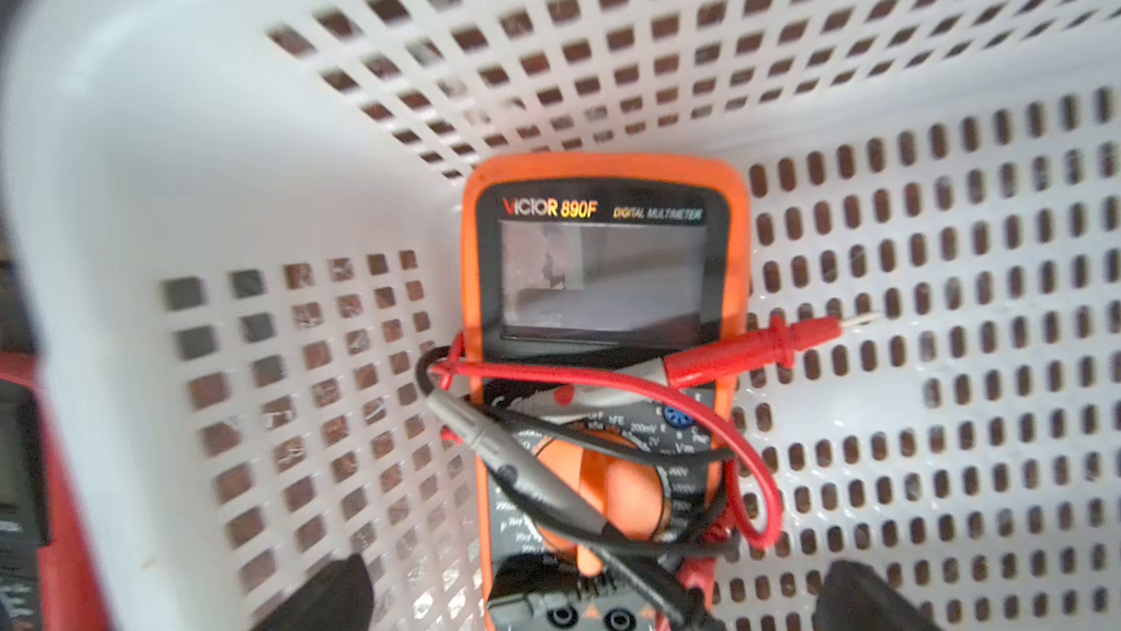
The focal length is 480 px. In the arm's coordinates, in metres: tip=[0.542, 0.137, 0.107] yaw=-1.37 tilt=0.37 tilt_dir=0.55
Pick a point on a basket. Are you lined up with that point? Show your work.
Basket: at (108, 248)
Where the gripper would land: (611, 489)
Gap right in the picture ≈ -0.090 m
Gap up in the picture ≈ 0.060 m
Picture right, in the arm's axes = (cos(yaw), sin(yaw)) = (cos(-1.37), sin(-1.37)) = (0.199, -0.980)
Picture up, in the arm's axes = (-sin(yaw), cos(yaw)) = (0.980, 0.199)
Move = gap right · picture right + gap up · picture up = -0.090 · (0.199, -0.980) + 0.060 · (0.980, 0.199) = (0.041, 0.100) m
New position = tip + move = (0.542, 0.137) + (0.041, 0.100) = (0.583, 0.237) m
Distance to move = √(0.041² + 0.100²) = 0.108 m
Lined up (within 0.02 m)? 0.108 ≥ 0.02, so no
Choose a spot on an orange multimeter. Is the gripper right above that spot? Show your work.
Orange multimeter: at (605, 425)
Where the gripper would land: (611, 489)
Gap right in the picture ≈ -0.002 m
Gap up in the picture ≈ 0.015 m
Picture right, in the arm's axes = (cos(yaw), sin(yaw)) = (cos(-1.37), sin(-1.37)) = (0.199, -0.980)
Picture up, in the arm's axes = (-sin(yaw), cos(yaw)) = (0.980, 0.199)
Move = gap right · picture right + gap up · picture up = -0.002 · (0.199, -0.980) + 0.015 · (0.980, 0.199) = (0.014, 0.005) m
New position = tip + move = (0.542, 0.137) + (0.014, 0.005) = (0.556, 0.142) m
Distance to move = √(0.014² + 0.005²) = 0.015 m
Lined up (within 0.02 m)? 0.015 < 0.02, so yes
